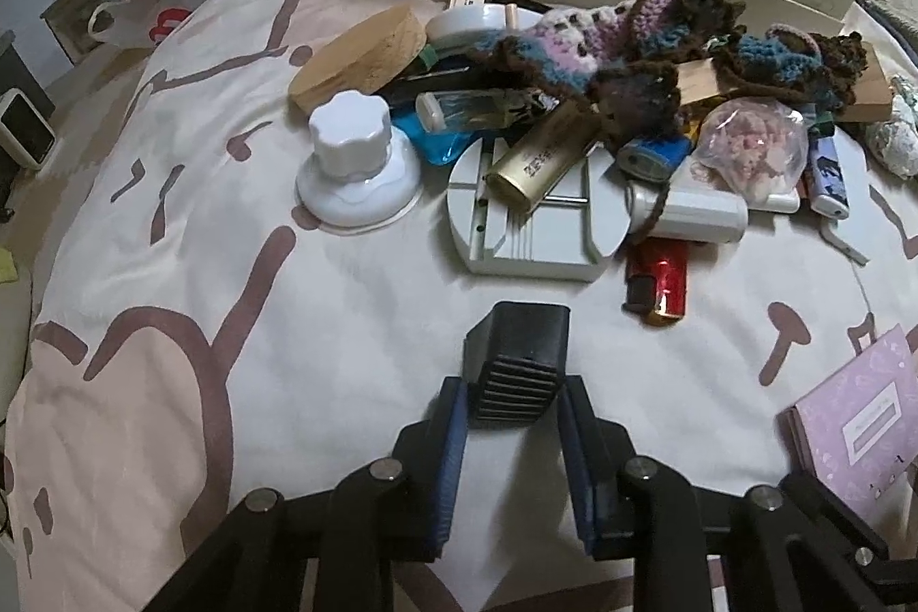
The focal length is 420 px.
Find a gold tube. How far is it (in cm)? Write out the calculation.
Pixel: (548, 153)
Opposite edges: (523, 137), (564, 175)
Span in the image = sqrt((564 - 523)^2 + (175 - 137)^2) = 56 px
True span ≈ 1.9 cm
Depth = focal length * true span / span in the image = 420 * 1.9 / 56 = 14.2 cm
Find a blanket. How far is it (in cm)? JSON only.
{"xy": [206, 239], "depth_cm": 13.5}
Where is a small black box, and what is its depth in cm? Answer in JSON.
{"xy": [518, 361], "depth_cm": 10.9}
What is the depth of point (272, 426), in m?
0.112
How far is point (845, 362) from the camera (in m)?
0.136
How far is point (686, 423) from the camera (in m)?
0.127
